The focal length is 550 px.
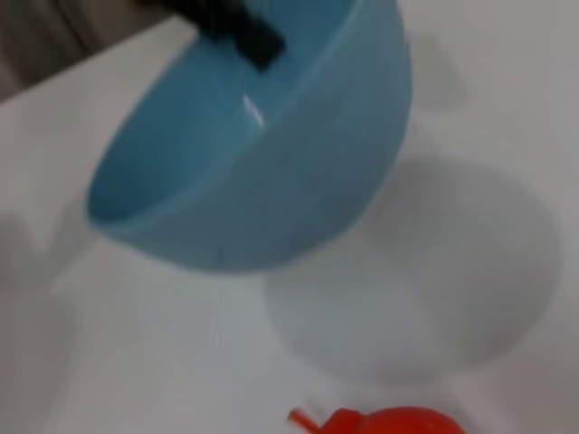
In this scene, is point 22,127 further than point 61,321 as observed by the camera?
Yes

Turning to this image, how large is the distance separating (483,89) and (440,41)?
0.072 m

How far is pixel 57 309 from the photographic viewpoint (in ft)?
1.159

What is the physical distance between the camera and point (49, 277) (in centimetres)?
37.6

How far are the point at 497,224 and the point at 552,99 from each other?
10.8 cm

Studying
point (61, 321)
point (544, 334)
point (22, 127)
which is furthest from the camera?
point (22, 127)

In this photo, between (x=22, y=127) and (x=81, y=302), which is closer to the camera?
(x=81, y=302)

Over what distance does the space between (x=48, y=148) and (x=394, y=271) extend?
0.346m

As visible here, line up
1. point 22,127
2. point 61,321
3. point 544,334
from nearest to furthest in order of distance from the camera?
point 544,334, point 61,321, point 22,127

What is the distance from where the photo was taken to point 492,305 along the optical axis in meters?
0.267

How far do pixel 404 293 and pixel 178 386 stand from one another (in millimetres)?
128

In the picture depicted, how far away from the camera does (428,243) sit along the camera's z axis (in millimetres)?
302

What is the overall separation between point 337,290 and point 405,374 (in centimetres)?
6.1

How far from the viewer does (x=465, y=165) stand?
1.091 feet

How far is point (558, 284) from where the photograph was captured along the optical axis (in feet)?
0.870

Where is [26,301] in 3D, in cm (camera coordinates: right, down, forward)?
(-17.8, 5.5, 36.6)

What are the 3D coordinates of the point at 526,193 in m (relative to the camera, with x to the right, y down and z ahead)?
(0.128, -0.014, 0.306)

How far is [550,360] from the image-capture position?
24.2cm

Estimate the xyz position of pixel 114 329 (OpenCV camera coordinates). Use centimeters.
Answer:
(-10.8, 6.6, 32.8)

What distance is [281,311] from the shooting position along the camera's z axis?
0.301 m

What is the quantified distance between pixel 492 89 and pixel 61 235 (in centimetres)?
32.0

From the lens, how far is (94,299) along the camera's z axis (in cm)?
34.9
